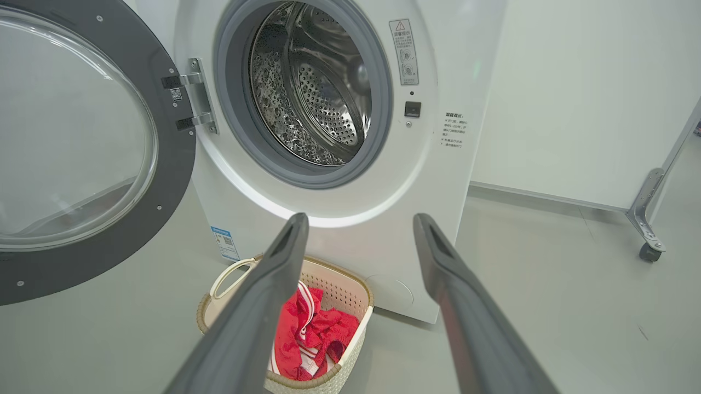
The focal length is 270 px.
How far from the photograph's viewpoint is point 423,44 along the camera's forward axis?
316 mm

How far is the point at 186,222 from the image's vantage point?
0.891 meters

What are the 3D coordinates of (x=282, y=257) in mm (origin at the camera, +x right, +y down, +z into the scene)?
(-19, 18, 77)

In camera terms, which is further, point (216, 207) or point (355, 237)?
point (216, 207)

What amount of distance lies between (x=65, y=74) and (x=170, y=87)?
13.5 centimetres

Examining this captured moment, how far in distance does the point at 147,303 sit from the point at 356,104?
0.726 metres

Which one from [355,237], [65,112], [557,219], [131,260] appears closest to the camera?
[65,112]

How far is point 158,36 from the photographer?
17.30 inches

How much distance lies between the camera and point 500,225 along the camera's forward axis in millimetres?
874

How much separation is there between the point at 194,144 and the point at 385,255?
1.312 feet

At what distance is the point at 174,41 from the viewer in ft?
1.412

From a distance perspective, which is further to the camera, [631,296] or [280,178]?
[631,296]

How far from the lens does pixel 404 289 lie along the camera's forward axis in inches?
20.46

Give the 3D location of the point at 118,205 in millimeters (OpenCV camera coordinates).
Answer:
(-340, 14, 389)

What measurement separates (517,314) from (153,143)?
0.790 m

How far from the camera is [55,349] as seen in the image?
1.691 feet

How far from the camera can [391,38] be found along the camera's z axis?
0.328 meters

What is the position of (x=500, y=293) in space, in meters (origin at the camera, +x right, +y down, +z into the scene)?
(0.368, 0.235, 0.643)

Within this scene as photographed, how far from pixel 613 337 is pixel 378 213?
0.585m

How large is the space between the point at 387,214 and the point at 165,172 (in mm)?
374

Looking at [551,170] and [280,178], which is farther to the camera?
[551,170]

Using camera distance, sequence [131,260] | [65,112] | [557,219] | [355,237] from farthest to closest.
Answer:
[557,219], [131,260], [355,237], [65,112]

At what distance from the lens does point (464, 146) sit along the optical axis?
1.130ft
